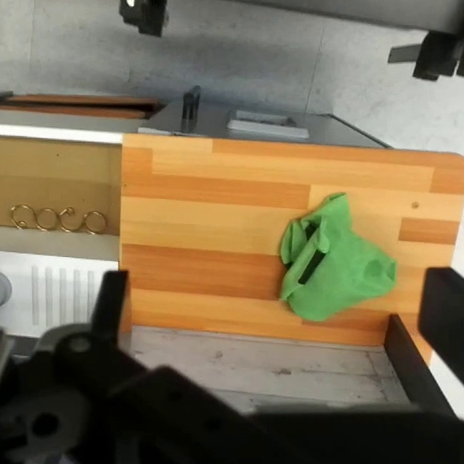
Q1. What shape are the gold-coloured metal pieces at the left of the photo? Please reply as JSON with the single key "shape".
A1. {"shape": "ring"}

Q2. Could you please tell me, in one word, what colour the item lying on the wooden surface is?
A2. Green

Q3. Looking at the towel near x=345, y=272, how wide is it in centimeters? Tell me briefly.
A3. About 12.4 centimeters, judging by the image.

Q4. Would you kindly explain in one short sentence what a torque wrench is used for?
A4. A torque wrench is used to tighten bolts or nuts to a specific torque.

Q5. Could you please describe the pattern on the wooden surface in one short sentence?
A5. It has a pattern of strips in lighter and darker wood tones.

